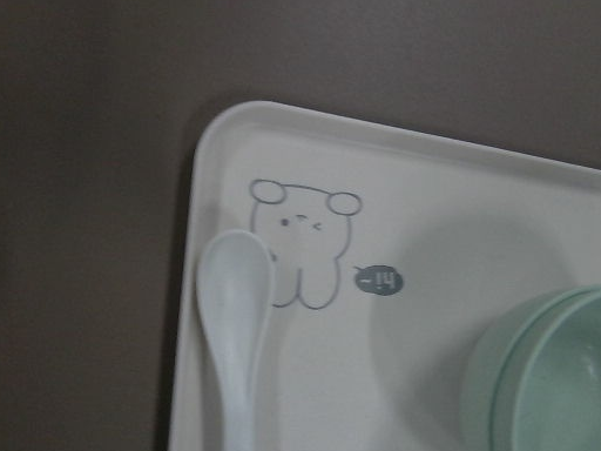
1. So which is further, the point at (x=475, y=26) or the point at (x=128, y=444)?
point at (x=475, y=26)
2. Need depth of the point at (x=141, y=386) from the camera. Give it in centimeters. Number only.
25.9
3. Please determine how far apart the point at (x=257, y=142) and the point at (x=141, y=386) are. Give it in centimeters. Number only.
13.2
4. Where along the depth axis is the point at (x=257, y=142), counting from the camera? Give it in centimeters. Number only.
27.7
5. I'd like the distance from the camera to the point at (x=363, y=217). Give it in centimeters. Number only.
29.4
